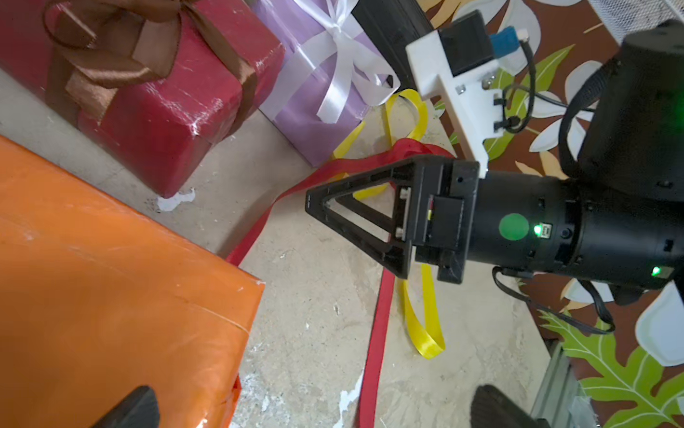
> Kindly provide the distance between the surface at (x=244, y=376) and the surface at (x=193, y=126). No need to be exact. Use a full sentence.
The 3D distance between the surface at (x=244, y=376) and the surface at (x=193, y=126) comes to 16 cm.
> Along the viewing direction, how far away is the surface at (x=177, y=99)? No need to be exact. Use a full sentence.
The surface at (x=177, y=99) sits 18 cm from the camera.
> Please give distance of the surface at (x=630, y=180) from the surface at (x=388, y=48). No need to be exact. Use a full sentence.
The surface at (x=630, y=180) and the surface at (x=388, y=48) are 43 cm apart.
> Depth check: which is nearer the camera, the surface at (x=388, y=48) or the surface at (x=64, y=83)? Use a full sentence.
Of the surface at (x=388, y=48) and the surface at (x=64, y=83), the one in front from the camera's view is the surface at (x=64, y=83).
